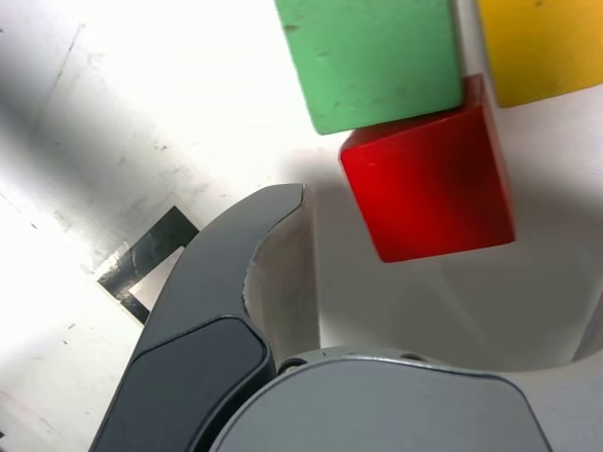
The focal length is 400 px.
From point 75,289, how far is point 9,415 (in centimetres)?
34.8

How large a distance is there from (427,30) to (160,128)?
0.430ft

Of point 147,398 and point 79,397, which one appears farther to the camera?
point 79,397

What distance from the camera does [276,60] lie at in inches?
5.83

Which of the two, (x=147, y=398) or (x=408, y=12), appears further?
(x=408, y=12)

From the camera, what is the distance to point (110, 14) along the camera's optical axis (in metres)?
0.162

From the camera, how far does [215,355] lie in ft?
0.224

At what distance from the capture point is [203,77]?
0.162 m

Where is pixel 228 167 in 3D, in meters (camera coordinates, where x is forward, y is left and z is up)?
(0.181, 0.033, 0.026)

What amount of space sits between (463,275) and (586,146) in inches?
2.61

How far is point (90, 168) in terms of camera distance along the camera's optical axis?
214 millimetres

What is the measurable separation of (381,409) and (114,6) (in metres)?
0.177

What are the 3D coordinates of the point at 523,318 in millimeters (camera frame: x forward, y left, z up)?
(168, -94, -40)

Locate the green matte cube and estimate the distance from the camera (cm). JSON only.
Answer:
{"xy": [373, 44], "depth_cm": 9.6}

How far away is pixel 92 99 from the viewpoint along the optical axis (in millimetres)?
188

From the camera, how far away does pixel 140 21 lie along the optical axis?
15.9 centimetres

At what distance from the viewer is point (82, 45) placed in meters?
0.175

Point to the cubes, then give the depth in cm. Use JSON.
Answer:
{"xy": [429, 183], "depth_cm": 10.8}

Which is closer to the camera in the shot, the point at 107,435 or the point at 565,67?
the point at 107,435
